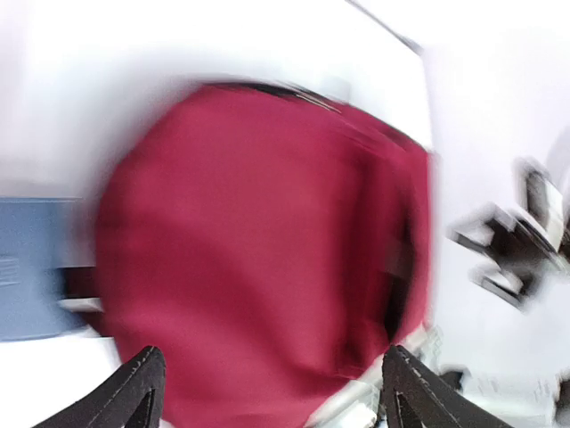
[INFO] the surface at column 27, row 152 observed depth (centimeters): 17.6
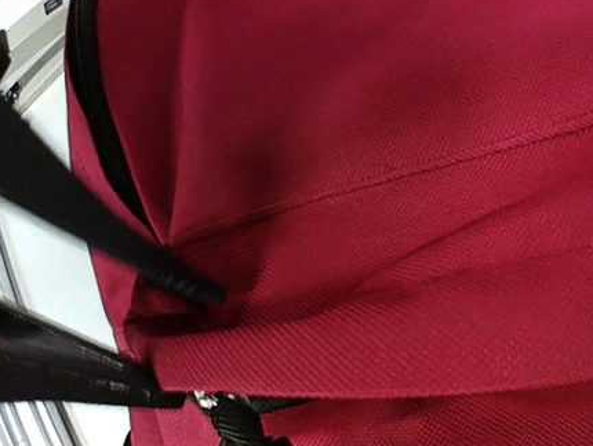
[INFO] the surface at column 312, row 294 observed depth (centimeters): 12.0
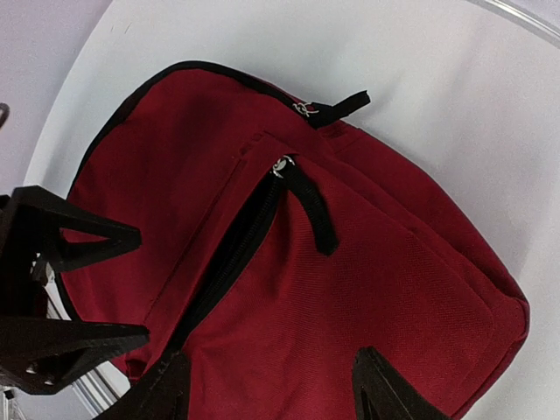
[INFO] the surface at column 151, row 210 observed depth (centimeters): 23.7
